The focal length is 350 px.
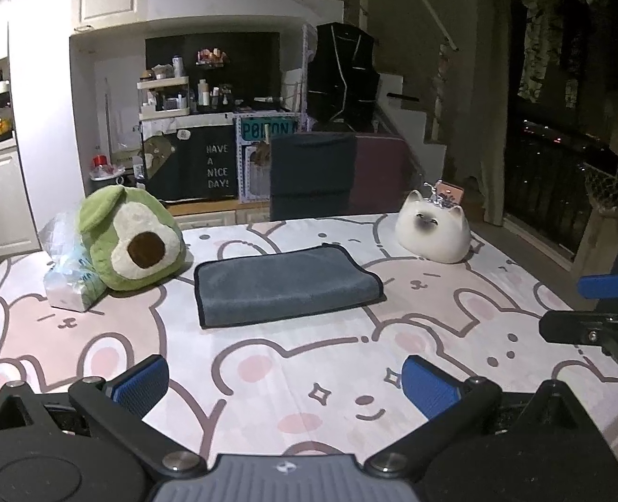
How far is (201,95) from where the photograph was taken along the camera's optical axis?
2.021 meters

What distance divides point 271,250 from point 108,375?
0.412m

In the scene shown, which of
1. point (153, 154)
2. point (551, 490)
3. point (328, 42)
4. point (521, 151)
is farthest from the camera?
point (521, 151)

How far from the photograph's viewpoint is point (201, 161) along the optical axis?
7.164 feet

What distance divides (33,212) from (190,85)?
1354mm

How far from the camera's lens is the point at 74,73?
1.622 meters

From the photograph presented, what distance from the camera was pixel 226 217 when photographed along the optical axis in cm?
232.1

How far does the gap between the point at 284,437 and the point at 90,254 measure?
43.5 centimetres

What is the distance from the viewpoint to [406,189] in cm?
267.1

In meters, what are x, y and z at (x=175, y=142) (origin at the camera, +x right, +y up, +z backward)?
(-0.841, 0.712, -2.081)

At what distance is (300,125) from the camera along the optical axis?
222.5 centimetres

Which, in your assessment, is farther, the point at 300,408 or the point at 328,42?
the point at 328,42

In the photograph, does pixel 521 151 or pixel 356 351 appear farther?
pixel 521 151

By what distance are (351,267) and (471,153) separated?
299.4 centimetres

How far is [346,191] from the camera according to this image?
157.2cm

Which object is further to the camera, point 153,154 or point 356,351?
point 153,154

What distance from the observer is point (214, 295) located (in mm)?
544

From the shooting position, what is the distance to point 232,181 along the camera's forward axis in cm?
230.3

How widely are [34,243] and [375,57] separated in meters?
2.695

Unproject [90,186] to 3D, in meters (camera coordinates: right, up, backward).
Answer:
(-1.433, 0.458, -1.996)

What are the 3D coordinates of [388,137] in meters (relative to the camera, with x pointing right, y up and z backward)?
(0.525, 0.741, -2.190)

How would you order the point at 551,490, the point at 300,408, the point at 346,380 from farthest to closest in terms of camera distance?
the point at 346,380, the point at 300,408, the point at 551,490

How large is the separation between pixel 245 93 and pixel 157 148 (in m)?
0.767
